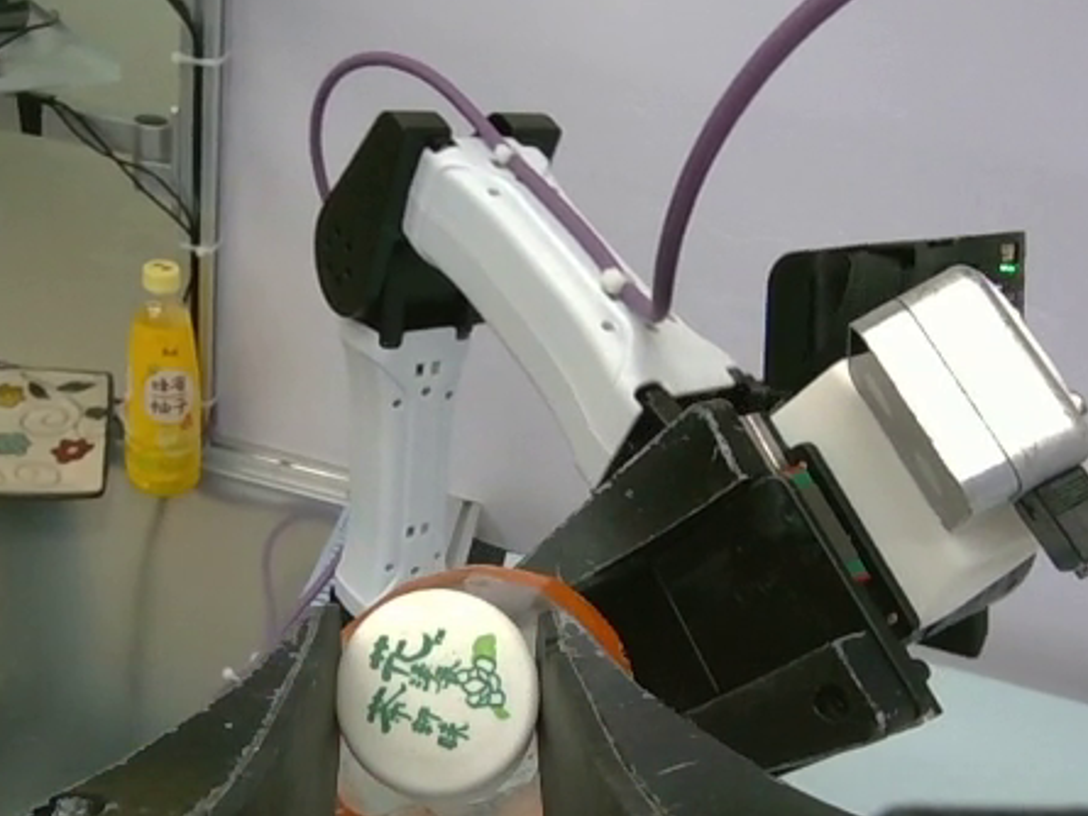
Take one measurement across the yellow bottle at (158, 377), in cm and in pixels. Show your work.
True size ≈ 6.0 cm
Endpoints: (128, 377), (199, 377)
Apparent size = 199 - 128 = 71 px
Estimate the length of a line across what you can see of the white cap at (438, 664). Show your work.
True size ≈ 2.9 cm
Endpoints: (438, 590), (438, 797)
Apparent size = 797 - 590 = 207 px
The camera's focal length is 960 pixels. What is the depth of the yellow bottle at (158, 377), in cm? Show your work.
Depth = focal length * true size / apparent size = 960 * 6.0 / 71 = 81.1 cm
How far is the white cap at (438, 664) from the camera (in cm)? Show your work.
Depth = focal length * true size / apparent size = 960 * 2.9 / 207 = 13.4 cm
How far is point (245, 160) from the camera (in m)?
0.80
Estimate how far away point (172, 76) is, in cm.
75.8
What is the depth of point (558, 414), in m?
0.40
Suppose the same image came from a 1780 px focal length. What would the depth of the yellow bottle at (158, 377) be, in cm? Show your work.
Depth = focal length * true size / apparent size = 1780 * 6.0 / 71 = 150.4 cm
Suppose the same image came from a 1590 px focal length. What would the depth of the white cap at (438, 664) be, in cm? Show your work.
Depth = focal length * true size / apparent size = 1590 * 2.9 / 207 = 22.3 cm
